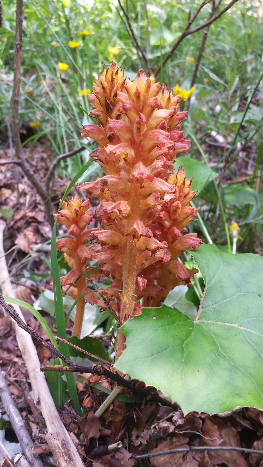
Q: In three-dimensional space, how far apart are the orobanche flava plant at column 132, row 200 and the hairy stem at column 81, row 301? Roughly is fine.
A: 5 in
Q: Compared with the large green leaf at column 195, row 172, is the hairy stem at column 81, row 301 closer to the camera?
A: yes
Q: Is the spot at pixel column 159, row 115 in front of the spot at pixel column 48, row 299, as seen from the camera?
A: yes
Q: Estimate the distance between the camera and the orobanche flava plant at column 132, row 200. Roughly is fine.
A: 14 in
